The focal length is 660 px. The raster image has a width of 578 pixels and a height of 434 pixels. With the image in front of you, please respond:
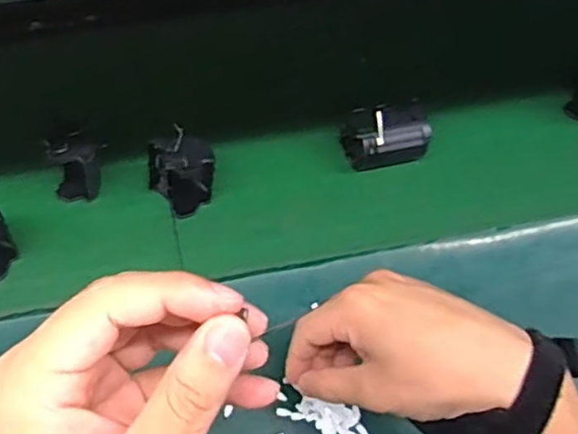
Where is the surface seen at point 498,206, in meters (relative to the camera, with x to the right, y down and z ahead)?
(0.193, -0.010, 0.660)

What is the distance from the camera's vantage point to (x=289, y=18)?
28.40 inches

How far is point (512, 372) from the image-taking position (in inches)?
14.36

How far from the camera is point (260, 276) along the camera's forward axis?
529 mm

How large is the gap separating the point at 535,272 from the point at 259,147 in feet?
0.824

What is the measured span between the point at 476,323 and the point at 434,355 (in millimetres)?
29

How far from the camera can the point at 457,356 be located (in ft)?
1.211

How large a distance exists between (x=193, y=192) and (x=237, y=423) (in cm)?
19.8

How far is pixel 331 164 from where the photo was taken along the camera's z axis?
62.0cm

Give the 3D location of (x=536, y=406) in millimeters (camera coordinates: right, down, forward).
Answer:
(123, 96, 358)

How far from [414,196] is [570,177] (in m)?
0.146

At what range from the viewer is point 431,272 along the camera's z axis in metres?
0.559

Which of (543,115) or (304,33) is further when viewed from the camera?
(304,33)

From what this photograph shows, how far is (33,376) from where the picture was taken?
206 mm

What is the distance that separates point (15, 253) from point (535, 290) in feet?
1.391

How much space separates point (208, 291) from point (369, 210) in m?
0.409

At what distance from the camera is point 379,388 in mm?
384

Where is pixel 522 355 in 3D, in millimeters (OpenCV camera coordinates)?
(120, 72, 371)

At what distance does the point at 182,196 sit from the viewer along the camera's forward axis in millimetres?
572
